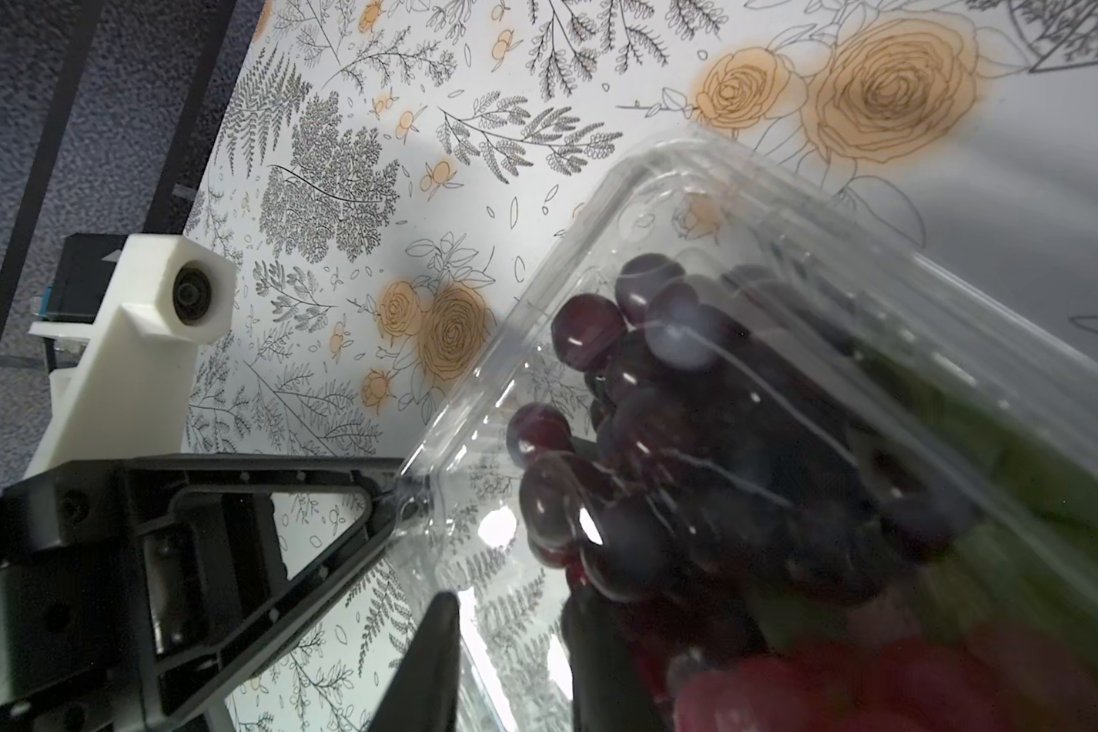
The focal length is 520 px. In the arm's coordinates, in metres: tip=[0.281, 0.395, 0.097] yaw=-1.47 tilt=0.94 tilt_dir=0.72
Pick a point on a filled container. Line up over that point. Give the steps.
Filled container: pixel (683, 202)
Spot straight below the gripper: (510, 619)
Gap right in the picture ≈ 0.011 m
Gap up in the picture ≈ 0.107 m
Picture right, in the arm's axes = (cos(yaw), sin(yaw)) = (cos(-1.47), sin(-1.47)) = (0.101, -0.995)
Picture up, in the arm's axes = (-sin(yaw), cos(yaw)) = (0.995, 0.101)
Move = gap right × picture right + gap up × picture up = 0.011 × (0.101, -0.995) + 0.107 × (0.995, 0.101) = (0.108, 0.000) m
New position = tip + move = (0.281, 0.395) + (0.108, 0.000) = (0.389, 0.395) m
Length of the move = √(0.108² + 0.000²) = 0.108 m
Lined up already (within 0.02 m)? 0.108 ≥ 0.02, so no
